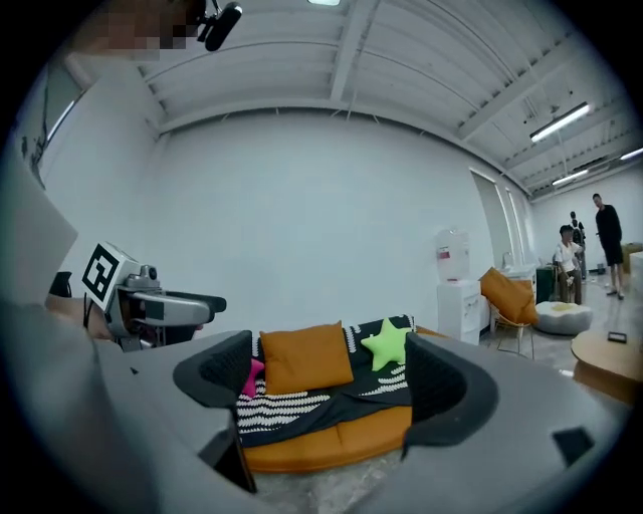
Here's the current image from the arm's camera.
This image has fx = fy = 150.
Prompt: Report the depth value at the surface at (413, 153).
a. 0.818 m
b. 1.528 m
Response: b. 1.528 m

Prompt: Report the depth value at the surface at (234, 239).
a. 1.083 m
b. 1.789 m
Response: a. 1.083 m

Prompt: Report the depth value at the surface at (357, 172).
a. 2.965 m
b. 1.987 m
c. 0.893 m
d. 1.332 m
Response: d. 1.332 m

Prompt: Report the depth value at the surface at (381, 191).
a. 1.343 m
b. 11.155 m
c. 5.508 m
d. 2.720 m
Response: a. 1.343 m

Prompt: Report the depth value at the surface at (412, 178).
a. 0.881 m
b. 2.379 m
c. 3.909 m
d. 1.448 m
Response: d. 1.448 m

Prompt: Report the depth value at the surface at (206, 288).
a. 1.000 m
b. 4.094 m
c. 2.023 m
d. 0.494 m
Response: a. 1.000 m

